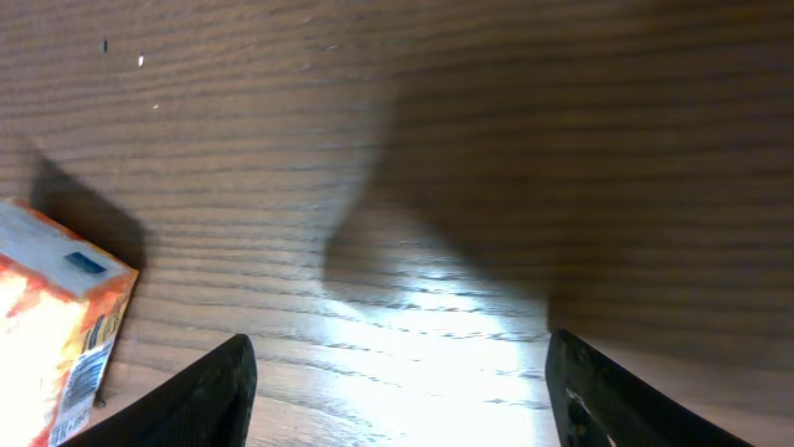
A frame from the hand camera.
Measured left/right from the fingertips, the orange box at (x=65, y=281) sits 95 mm to the left.
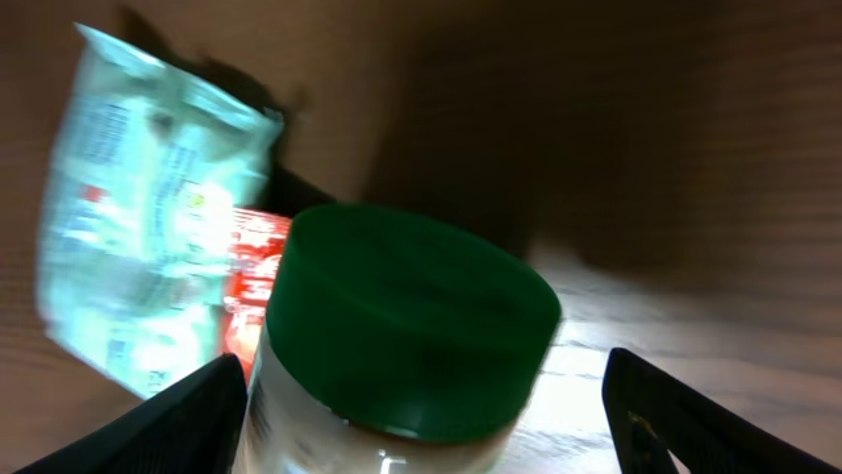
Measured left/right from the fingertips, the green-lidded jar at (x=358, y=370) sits 10 mm to the left.
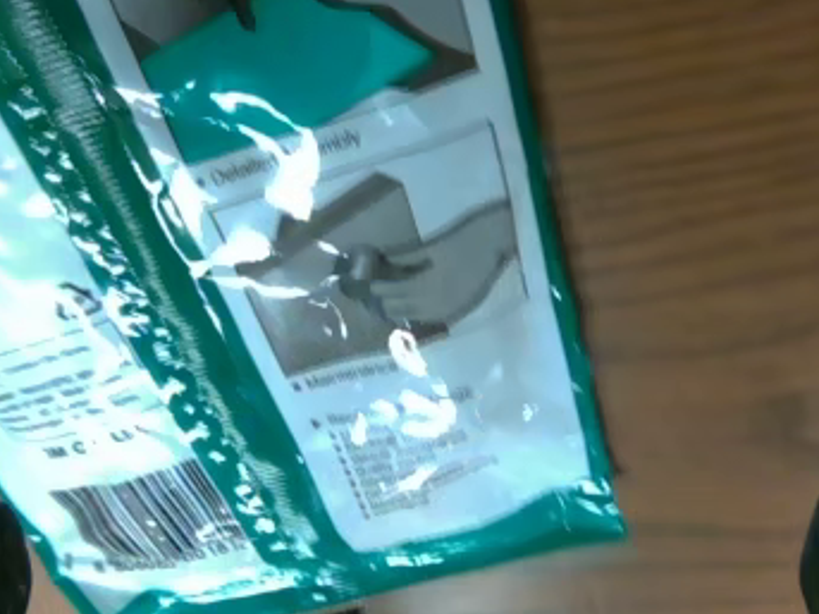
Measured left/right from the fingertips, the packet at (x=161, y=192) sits 44 mm to the left.
